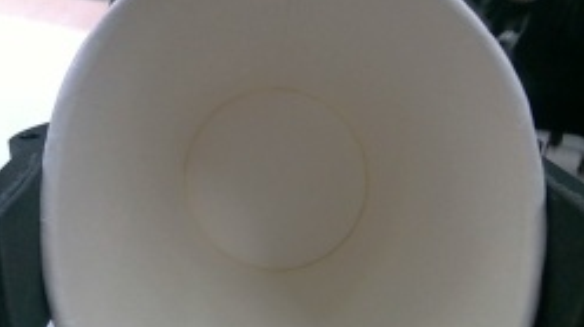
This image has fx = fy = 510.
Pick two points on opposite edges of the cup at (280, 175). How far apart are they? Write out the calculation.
True size ≈ 7.3 cm
Edge pixels: (45, 175), (542, 175)
Apparent size = 542 - 45 = 497 px
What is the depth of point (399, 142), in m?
0.091
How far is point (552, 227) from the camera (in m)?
0.075
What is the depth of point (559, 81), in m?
0.335
